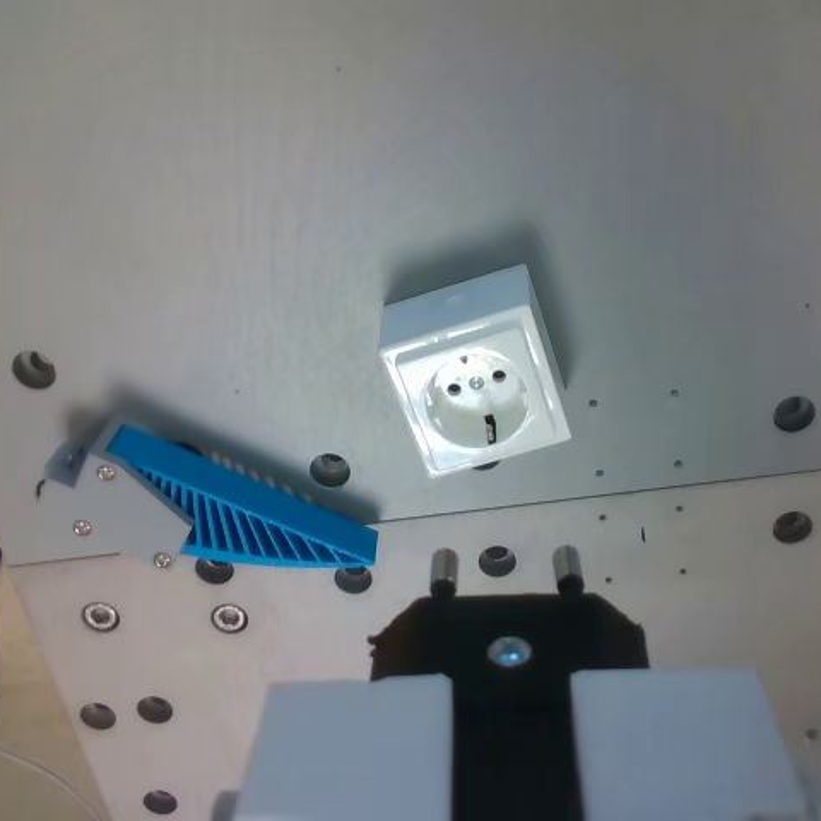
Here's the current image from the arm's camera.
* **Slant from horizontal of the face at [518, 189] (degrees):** 0
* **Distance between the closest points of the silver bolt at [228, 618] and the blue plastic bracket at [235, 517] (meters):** 0.059
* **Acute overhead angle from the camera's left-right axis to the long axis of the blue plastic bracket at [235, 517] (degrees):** 27
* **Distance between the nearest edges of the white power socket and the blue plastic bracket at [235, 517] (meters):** 0.063
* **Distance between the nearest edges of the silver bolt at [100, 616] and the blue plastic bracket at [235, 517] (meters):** 0.084
